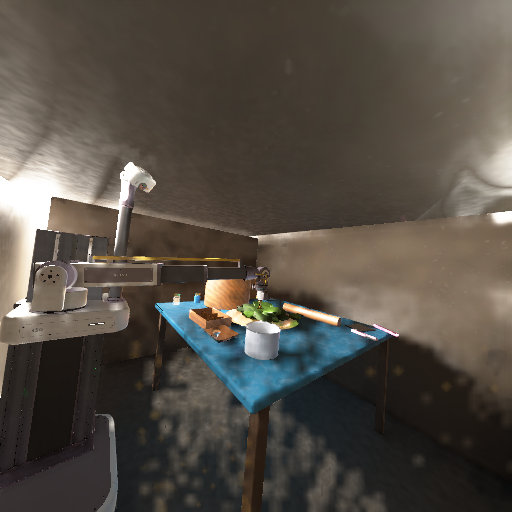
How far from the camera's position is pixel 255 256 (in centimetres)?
313.2

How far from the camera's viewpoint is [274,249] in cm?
283.9

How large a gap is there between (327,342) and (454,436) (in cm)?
121.5

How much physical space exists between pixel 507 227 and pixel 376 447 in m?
1.689

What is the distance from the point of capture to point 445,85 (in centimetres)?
46.7

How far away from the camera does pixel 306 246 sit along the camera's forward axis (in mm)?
2394

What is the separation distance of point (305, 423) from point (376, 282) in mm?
1310

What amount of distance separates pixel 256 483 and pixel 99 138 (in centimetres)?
144.5

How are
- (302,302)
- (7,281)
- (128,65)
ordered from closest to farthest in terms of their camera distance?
(128,65) < (7,281) < (302,302)

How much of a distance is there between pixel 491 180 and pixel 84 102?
1697mm

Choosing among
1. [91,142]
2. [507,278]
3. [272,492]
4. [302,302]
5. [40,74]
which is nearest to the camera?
[40,74]

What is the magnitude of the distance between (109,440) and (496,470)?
224.3 cm

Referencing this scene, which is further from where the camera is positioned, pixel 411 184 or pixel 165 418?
pixel 165 418

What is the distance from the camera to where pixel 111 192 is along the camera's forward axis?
1563mm

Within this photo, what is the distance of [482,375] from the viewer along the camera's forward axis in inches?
48.26

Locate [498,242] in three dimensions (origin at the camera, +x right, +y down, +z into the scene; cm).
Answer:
(159.4, -8.9, 122.9)

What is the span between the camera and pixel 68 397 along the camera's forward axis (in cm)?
84.1

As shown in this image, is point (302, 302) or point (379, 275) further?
point (302, 302)

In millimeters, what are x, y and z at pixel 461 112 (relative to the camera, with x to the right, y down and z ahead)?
(591, -412, 537)

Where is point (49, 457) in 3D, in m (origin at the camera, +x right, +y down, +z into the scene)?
(-0.886, 0.864, 0.802)

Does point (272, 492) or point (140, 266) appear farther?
point (272, 492)

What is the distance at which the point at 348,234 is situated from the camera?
1994 millimetres

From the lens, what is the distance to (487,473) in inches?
45.70
